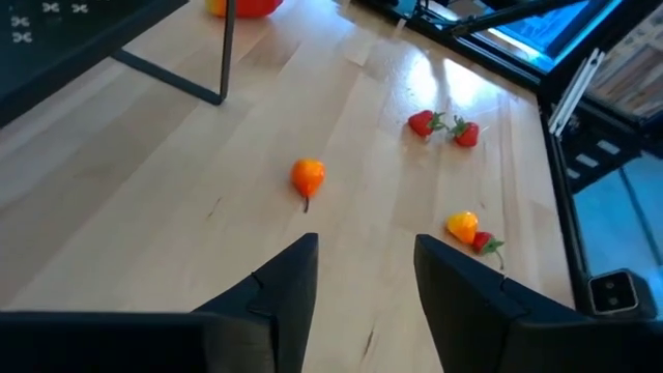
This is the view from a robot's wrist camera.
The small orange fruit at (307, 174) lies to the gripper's left.
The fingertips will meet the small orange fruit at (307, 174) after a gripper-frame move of 3.7 cm to the left, 3.9 cm down and 20.7 cm forward.
